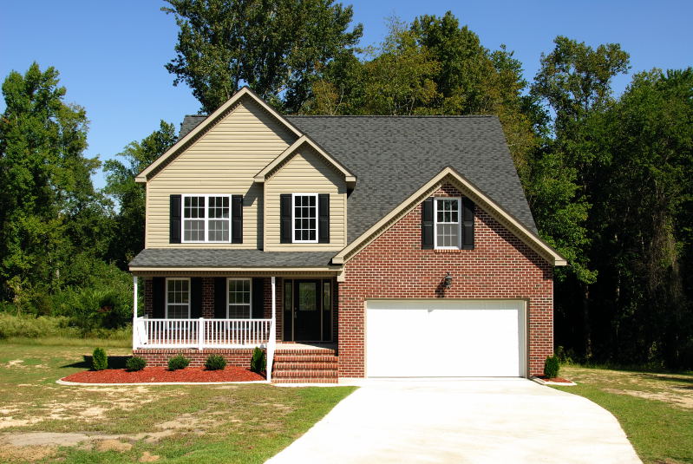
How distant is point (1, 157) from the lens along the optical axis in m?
47.2

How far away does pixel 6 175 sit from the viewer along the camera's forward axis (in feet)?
151

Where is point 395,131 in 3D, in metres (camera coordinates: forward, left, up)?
(27.47, -1.94, 3.96)

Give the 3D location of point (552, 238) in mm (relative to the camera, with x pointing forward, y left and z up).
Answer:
(32250, -9489, -280)

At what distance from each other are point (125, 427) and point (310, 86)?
3717cm

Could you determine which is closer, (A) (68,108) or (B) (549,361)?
(B) (549,361)

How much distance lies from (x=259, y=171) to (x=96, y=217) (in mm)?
35950

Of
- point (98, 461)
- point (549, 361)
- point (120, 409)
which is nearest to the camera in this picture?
point (98, 461)

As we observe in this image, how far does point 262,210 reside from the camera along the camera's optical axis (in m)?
24.2

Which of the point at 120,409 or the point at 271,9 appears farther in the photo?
the point at 271,9

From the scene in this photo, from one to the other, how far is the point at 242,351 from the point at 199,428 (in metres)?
8.66

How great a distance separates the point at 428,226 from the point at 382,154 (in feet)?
18.1

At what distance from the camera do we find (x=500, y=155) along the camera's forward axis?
25.9 metres

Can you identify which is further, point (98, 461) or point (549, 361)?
point (549, 361)

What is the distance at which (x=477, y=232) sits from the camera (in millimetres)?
21609

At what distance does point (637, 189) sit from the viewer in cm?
3388

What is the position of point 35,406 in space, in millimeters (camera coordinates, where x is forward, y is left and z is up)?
(16266, 7229, -4059)

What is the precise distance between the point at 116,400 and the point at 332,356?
6612 millimetres

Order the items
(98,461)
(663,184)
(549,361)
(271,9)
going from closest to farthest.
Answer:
(98,461) < (549,361) < (663,184) < (271,9)

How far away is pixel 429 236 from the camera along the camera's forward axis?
21.6 meters

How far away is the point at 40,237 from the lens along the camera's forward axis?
1839 inches

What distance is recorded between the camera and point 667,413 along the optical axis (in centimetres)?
1598

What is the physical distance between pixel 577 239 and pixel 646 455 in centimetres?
2118
